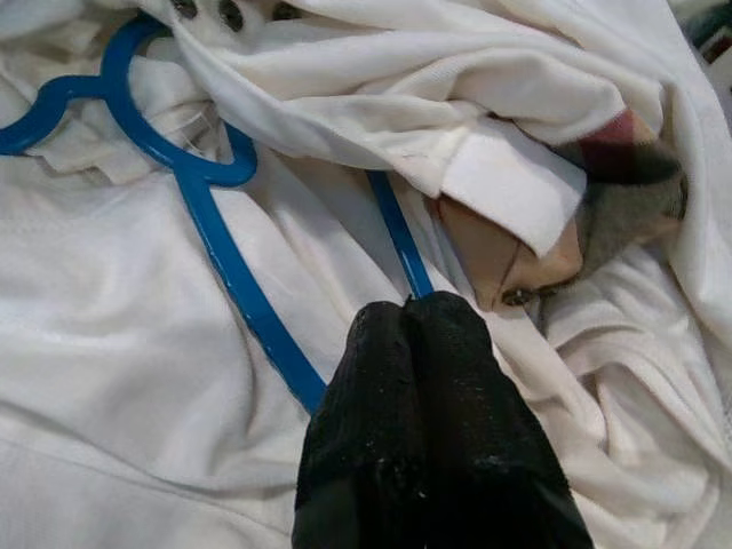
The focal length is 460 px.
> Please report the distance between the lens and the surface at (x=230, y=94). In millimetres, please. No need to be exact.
139
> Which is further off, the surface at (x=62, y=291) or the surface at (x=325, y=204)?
surface at (x=325, y=204)
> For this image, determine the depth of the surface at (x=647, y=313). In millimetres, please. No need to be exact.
178
